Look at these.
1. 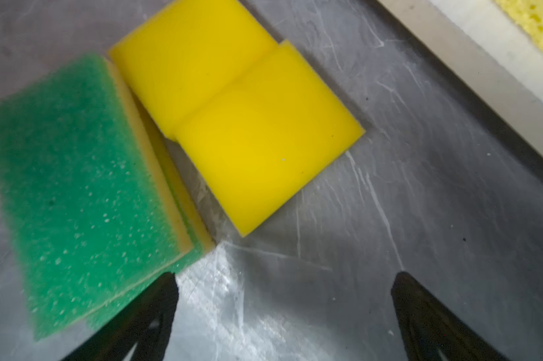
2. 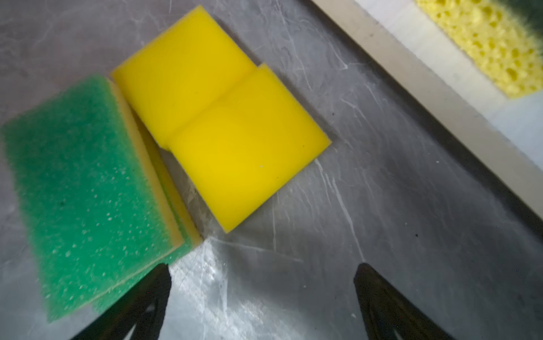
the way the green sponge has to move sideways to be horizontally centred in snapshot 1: right.
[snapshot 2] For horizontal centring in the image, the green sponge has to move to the right.
